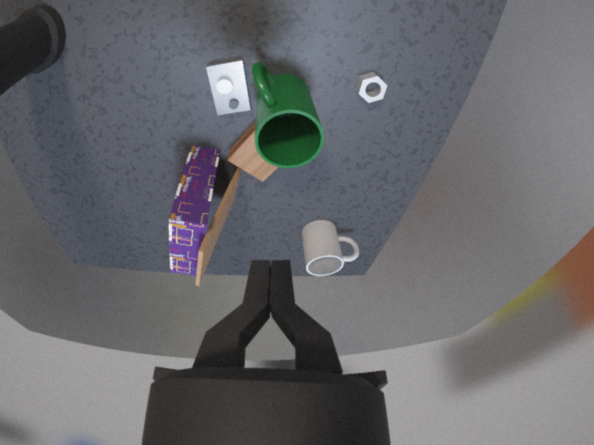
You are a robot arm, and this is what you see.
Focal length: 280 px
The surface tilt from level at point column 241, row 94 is 1 deg.
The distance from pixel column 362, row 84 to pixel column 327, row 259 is 321 millimetres.
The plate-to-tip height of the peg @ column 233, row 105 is 7 millimetres.
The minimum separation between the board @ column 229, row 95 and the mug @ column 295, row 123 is 8 millimetres.
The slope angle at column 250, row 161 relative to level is 0 deg.
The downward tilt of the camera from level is 41 deg.
